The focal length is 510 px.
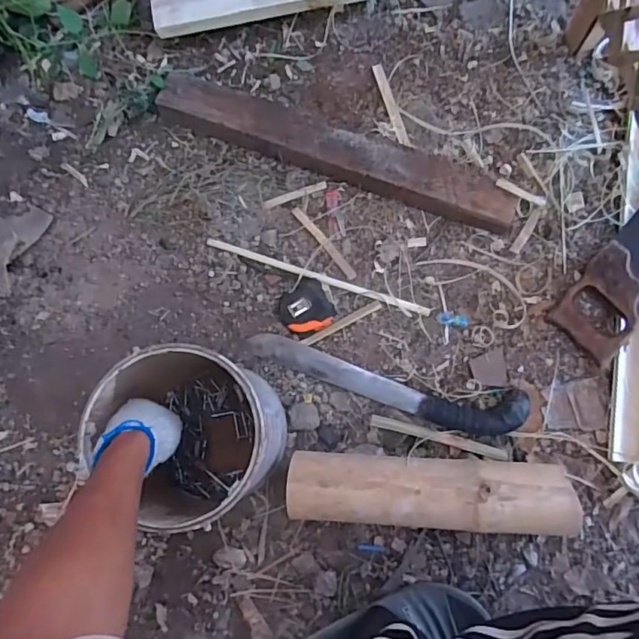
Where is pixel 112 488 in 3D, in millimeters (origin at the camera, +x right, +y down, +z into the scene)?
(-162, 132, 399)

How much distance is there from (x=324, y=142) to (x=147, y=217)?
10.91 inches

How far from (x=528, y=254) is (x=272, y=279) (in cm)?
36.0

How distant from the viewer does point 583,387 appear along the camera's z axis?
0.669 m

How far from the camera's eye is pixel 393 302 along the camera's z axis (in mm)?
710

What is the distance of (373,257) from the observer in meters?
0.721

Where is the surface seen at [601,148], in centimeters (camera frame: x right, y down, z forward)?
(39.3, -23.8, 70.9)

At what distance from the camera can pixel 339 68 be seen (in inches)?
30.51

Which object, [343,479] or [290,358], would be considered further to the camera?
[290,358]

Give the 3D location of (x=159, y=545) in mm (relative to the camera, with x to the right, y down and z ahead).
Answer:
(-209, 296, 667)

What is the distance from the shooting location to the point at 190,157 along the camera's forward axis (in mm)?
763

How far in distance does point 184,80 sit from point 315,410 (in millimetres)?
518

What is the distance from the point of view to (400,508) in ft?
1.895

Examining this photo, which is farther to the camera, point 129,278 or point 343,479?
point 129,278

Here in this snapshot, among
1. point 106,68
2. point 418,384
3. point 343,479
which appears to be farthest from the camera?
point 106,68

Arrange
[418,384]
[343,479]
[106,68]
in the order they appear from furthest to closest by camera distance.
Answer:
[106,68] → [418,384] → [343,479]

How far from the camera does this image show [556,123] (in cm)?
72.3

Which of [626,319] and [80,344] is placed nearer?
[626,319]

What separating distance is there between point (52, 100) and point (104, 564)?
707 mm

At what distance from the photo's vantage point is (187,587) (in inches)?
25.52

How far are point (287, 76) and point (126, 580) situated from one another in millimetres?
711

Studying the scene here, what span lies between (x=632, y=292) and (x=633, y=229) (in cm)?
9.4

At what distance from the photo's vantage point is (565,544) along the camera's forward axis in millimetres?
633
